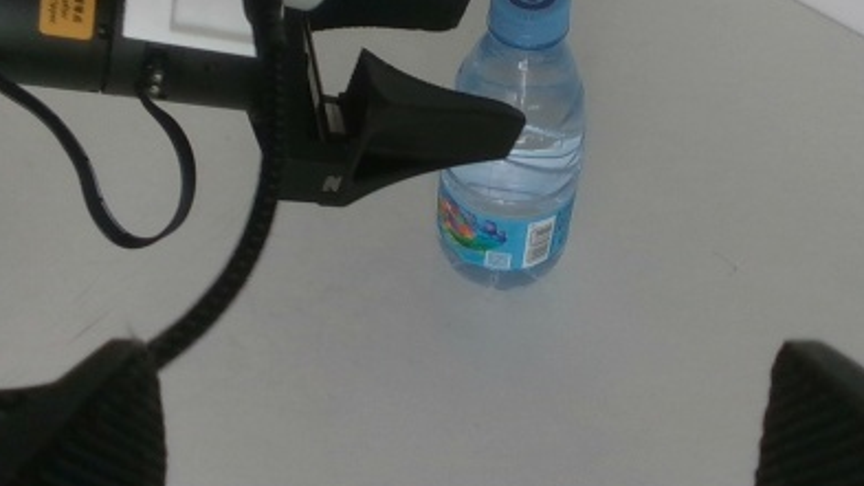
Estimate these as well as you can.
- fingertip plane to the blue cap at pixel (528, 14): 26.5 centimetres
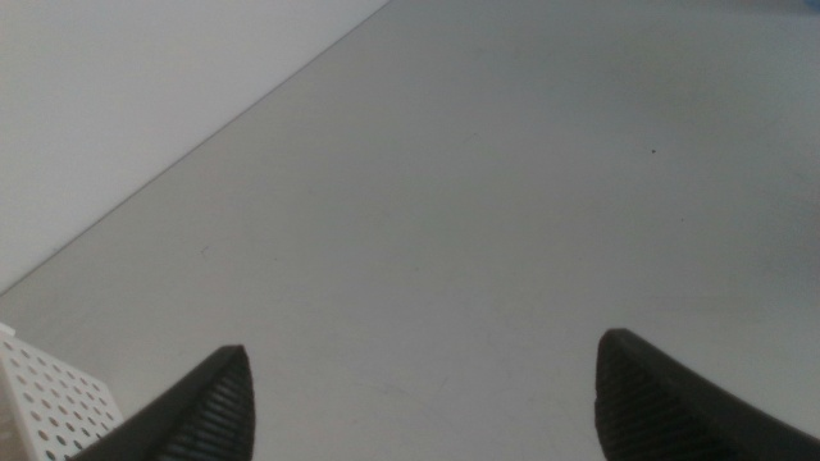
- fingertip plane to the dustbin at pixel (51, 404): 23.2 centimetres
